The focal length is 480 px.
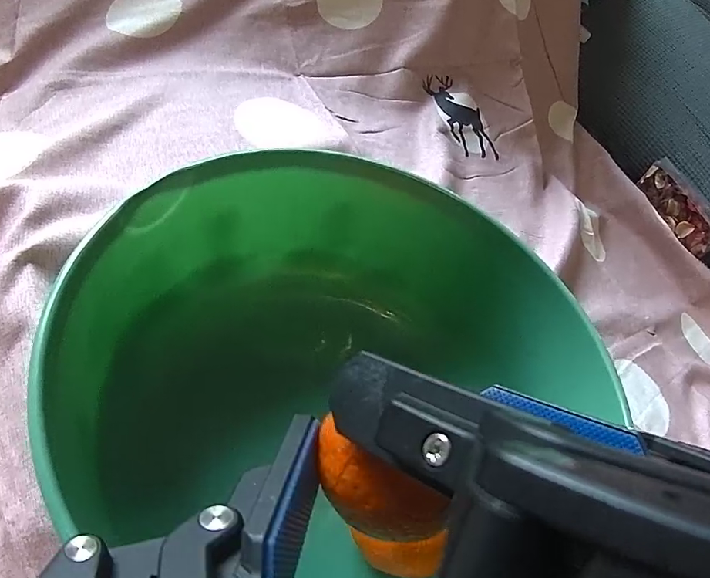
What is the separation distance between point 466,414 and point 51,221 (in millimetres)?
198

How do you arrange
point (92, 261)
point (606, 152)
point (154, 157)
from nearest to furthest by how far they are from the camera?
point (92, 261) < point (154, 157) < point (606, 152)

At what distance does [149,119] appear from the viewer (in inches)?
11.10

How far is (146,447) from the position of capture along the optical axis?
0.157 metres

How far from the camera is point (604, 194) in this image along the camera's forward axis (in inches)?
19.57

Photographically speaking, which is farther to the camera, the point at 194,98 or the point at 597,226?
the point at 597,226

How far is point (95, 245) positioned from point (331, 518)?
0.132m

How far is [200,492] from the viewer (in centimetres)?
15.8

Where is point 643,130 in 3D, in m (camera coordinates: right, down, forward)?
(0.361, -0.209, 0.499)

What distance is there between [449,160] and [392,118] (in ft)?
0.219

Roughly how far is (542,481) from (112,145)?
0.960 ft

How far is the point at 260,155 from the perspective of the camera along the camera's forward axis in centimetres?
17.8

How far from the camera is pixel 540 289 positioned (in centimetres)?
19.6

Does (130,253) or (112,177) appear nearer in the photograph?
(130,253)

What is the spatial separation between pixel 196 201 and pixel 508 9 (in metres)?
0.430

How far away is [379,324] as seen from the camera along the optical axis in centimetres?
23.4

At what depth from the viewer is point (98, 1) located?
304 mm

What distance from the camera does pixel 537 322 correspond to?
198 mm

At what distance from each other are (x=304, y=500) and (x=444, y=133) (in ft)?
1.212

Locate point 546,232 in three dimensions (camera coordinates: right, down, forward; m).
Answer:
(0.164, -0.050, 0.383)

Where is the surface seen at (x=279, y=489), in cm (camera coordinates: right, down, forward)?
(-1.6, 4.0, 8.8)

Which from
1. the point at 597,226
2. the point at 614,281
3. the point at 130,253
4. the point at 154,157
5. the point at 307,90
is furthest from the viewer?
the point at 597,226
